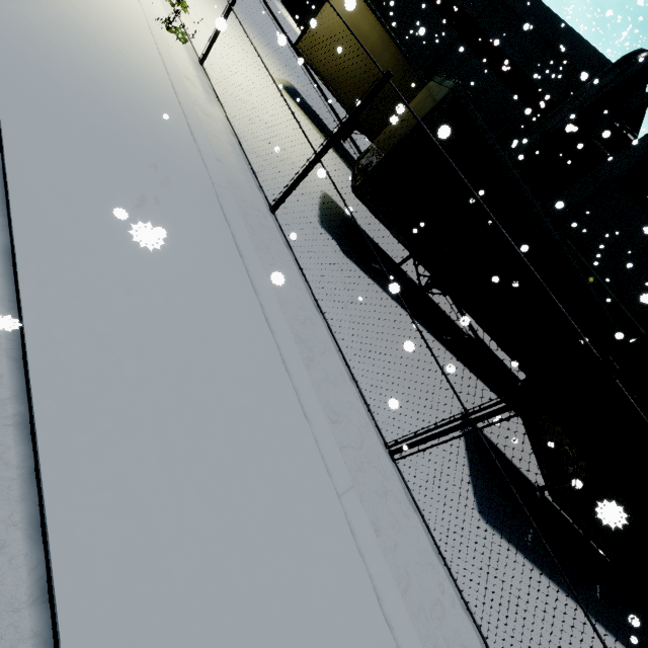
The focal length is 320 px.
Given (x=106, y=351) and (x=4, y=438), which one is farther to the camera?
(x=106, y=351)

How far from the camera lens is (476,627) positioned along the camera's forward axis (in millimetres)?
4371

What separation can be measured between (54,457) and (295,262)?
4684 mm

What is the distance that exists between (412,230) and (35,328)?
738cm

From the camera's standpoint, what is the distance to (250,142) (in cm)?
777

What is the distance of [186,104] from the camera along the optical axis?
6078 mm

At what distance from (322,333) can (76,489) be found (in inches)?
152

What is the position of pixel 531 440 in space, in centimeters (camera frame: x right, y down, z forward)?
(415, 234, 649)

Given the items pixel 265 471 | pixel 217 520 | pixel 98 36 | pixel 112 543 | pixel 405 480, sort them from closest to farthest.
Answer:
pixel 112 543 → pixel 217 520 → pixel 265 471 → pixel 405 480 → pixel 98 36

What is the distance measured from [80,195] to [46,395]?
2228 millimetres

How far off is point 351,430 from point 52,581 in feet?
11.3

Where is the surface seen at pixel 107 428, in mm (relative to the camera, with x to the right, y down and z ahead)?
(-1655, 802, 2480)

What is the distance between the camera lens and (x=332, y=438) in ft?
13.5

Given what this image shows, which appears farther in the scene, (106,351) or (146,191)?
(146,191)

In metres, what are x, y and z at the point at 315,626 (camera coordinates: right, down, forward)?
(-0.07, 2.59, 2.78)

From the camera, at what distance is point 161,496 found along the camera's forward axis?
249 cm

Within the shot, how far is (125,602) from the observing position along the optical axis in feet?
6.73

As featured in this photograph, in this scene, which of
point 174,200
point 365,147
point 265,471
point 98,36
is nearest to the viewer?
point 265,471

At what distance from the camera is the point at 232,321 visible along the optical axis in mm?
3998

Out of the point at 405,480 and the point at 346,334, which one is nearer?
the point at 405,480

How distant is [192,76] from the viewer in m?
7.44

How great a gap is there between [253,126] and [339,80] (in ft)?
20.8

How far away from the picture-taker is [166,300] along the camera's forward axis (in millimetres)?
3482
